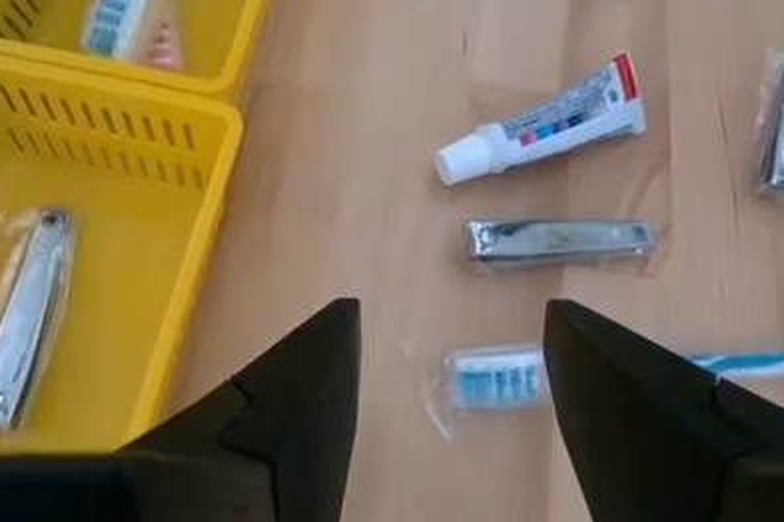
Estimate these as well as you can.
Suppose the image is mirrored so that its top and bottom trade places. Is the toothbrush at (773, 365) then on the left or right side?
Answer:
right
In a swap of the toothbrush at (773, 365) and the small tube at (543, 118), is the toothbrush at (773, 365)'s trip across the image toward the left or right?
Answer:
left
